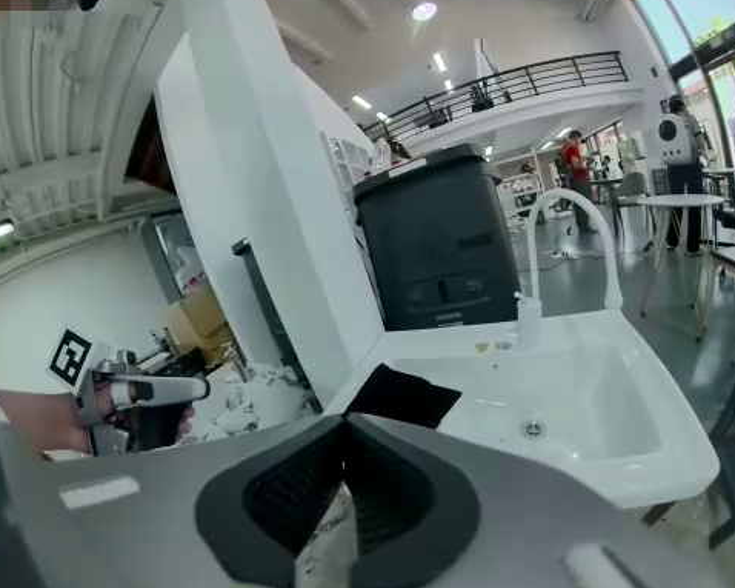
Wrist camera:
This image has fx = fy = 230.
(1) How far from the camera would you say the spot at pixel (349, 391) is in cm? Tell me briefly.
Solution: I'd estimate 57.0 centimeters.
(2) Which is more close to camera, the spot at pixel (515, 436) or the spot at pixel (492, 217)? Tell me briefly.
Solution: The spot at pixel (515, 436).
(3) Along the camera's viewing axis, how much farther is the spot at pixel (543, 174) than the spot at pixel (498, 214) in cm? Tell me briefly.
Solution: The spot at pixel (543, 174) is 329.5 centimeters farther back.
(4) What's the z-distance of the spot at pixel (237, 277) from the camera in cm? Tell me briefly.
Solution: It's roughly 139.1 centimeters from the lens.
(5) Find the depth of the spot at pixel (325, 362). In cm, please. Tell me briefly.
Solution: Maybe 70.4 centimeters.
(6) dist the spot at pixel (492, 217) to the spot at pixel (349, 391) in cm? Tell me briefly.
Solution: About 73.6 centimeters.
